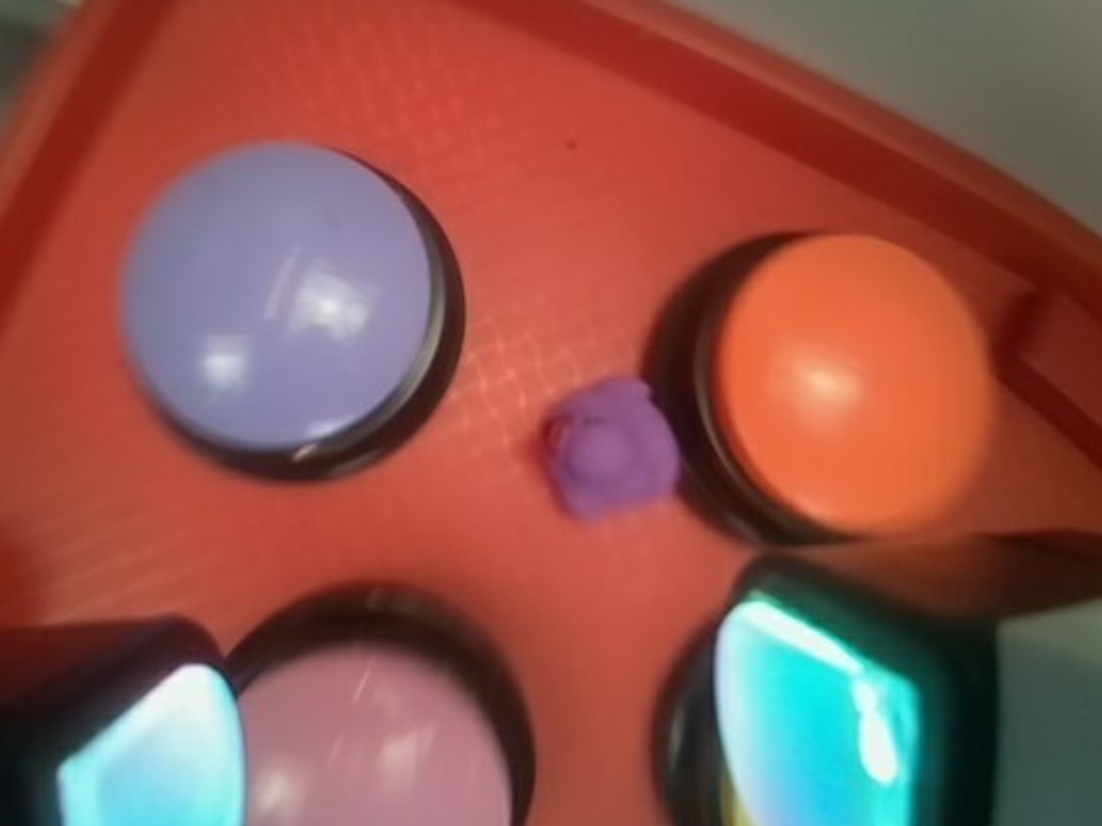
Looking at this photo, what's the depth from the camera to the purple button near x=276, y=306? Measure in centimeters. 14.2 centimeters
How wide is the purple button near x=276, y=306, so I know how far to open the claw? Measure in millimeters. 73 millimeters
